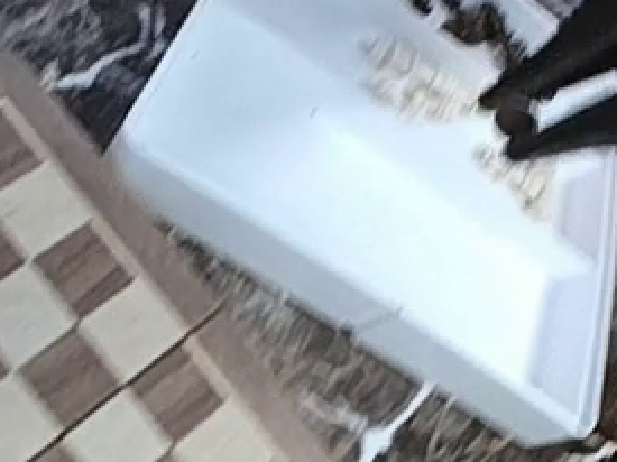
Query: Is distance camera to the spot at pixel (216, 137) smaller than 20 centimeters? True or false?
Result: false
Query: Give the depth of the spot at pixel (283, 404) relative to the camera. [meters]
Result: 0.30
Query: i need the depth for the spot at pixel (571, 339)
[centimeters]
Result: 41
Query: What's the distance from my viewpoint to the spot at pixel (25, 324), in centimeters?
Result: 26
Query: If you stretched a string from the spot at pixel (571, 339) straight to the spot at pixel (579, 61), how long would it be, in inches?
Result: 9
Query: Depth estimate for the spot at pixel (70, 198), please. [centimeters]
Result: 29
